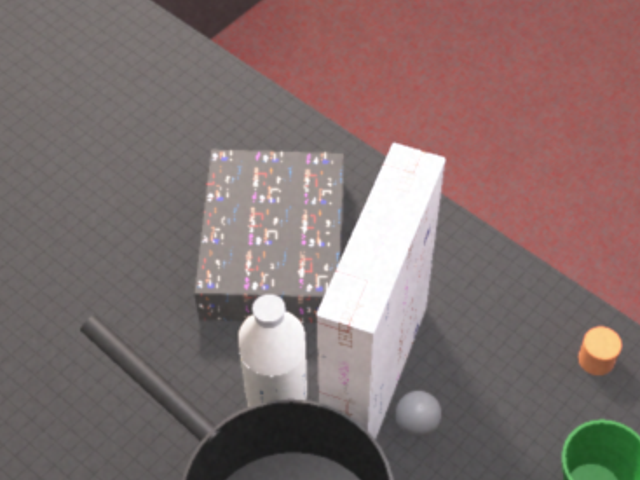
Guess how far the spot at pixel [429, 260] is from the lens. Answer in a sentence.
It's roughly 1.22 m from the lens.
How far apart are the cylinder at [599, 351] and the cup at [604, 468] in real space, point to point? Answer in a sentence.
I get 0.13 m.
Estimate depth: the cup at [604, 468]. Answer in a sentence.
That's 1.20 m.
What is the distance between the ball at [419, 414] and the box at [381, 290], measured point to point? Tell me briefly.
Close to 0.23 m.
